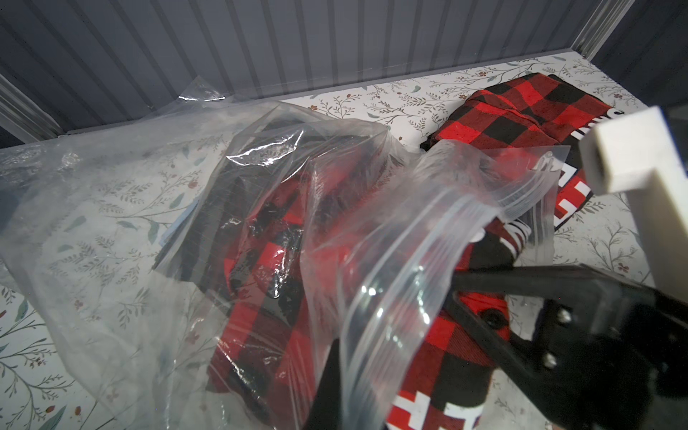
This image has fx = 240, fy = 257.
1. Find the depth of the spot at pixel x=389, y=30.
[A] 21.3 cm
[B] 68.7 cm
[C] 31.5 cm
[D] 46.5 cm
[D] 46.5 cm
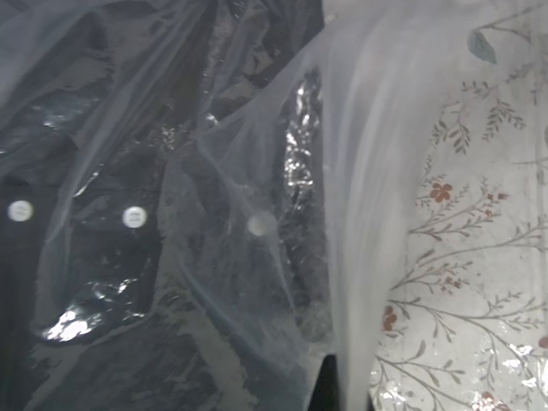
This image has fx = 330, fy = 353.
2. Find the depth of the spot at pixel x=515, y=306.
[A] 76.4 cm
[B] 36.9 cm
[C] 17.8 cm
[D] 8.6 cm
[C] 17.8 cm
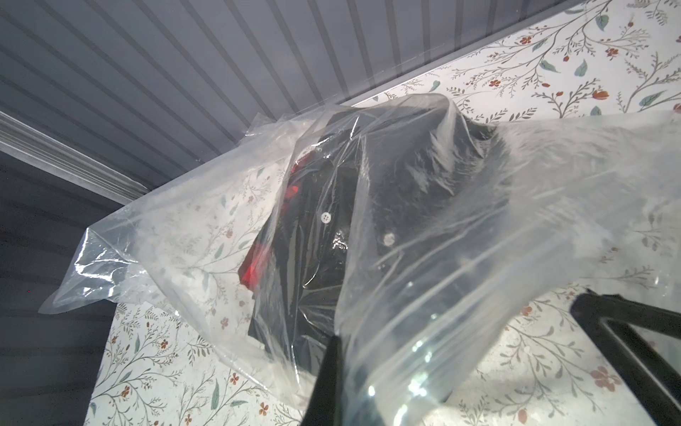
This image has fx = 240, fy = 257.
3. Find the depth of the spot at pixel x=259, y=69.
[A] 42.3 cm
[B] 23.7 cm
[A] 42.3 cm
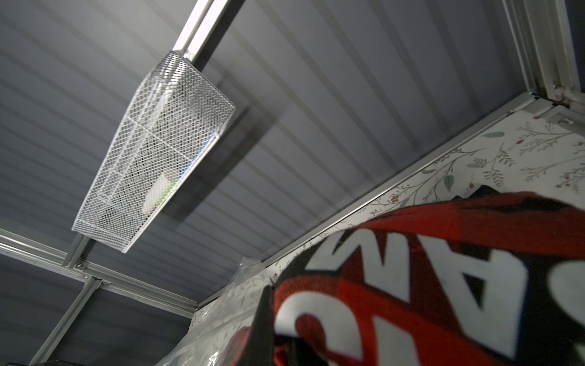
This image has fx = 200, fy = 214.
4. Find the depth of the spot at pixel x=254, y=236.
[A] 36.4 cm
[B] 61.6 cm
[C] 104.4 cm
[B] 61.6 cm
